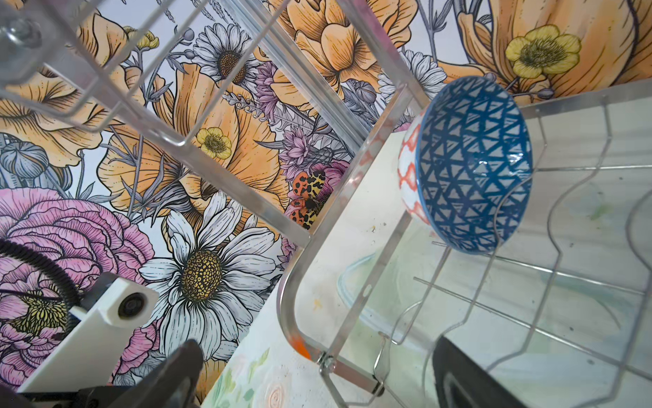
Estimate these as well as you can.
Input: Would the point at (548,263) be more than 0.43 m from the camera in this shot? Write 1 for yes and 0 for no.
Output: 0
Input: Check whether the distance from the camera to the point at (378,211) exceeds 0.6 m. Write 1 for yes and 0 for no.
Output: 0
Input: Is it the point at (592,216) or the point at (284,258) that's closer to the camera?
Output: The point at (592,216) is closest.
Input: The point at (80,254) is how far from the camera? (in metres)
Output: Around 0.380 m.
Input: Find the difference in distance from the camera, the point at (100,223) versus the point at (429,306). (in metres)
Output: Looks like 0.148 m.
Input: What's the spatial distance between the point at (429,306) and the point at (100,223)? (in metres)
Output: ~0.523 m
